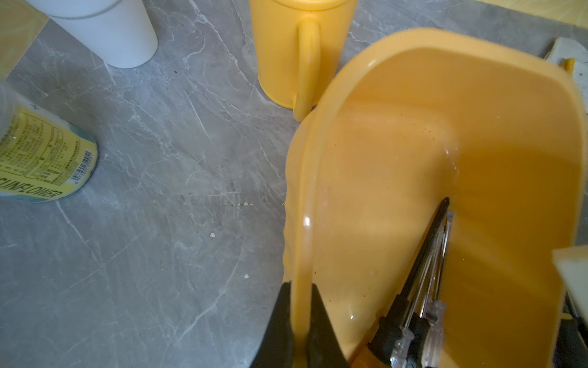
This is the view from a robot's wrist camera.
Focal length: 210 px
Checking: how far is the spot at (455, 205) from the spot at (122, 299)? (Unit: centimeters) 29.1cm.
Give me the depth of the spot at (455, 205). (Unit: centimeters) 16.9cm.
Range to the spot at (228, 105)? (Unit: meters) 0.234m.
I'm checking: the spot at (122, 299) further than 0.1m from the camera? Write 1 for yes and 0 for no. 1
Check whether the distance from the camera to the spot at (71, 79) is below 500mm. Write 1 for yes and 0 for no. 1
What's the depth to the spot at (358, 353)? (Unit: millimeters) 154mm.
